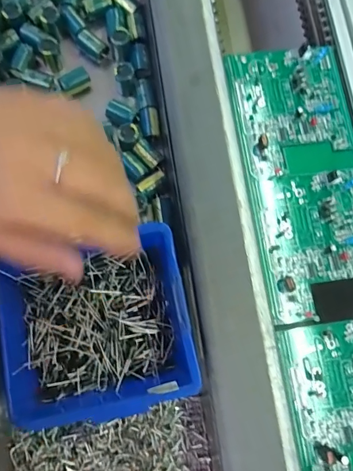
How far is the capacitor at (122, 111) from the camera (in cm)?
36.6
